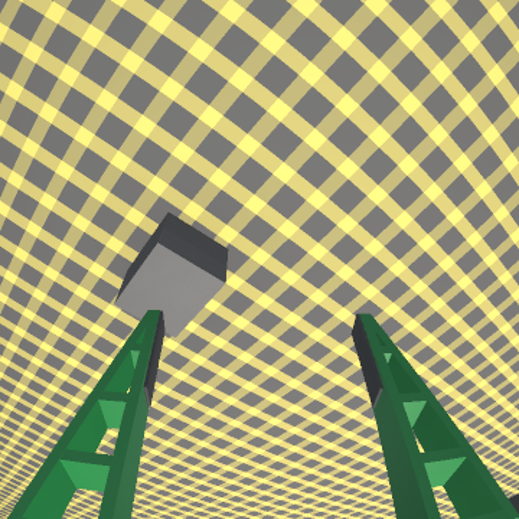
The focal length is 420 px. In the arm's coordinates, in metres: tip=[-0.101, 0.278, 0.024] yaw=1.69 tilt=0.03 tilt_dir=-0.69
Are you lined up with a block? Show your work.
Block: pixel (173, 274)
Going straight down, the gripper lands at: (257, 242)
Error right in the picture ≈ -0.032 m
Error up in the picture ≈ 0.000 m
Picture right, in the arm's axes = (cos(yaw), sin(yaw)) = (cos(1.69), sin(1.69)) = (-0.119, 0.993)
Picture up, in the arm's axes = (-sin(yaw), cos(yaw)) = (-0.993, -0.119)
Move = error right × picture right + error up × picture up = -0.032 × (-0.119, 0.993) + 0.000 × (-0.993, -0.119) = (0.004, -0.032) m
Target = tip + move = (-0.101, 0.278) + (0.004, -0.032) = (-0.097, 0.246) m
Distance to move = √(0.004² + (-0.032)²) = 0.032 m
Lined up (within 0.02 m)? 0.032 ≥ 0.02, so no
